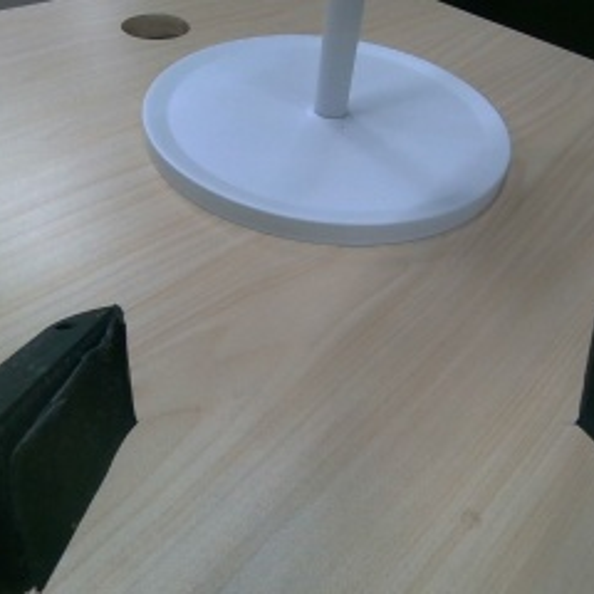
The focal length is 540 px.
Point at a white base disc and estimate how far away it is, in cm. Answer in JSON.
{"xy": [325, 142], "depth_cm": 28.3}
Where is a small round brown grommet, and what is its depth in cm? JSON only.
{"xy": [154, 28], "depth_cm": 38.6}
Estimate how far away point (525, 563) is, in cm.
15.5
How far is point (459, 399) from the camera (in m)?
0.192
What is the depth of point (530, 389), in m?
0.198
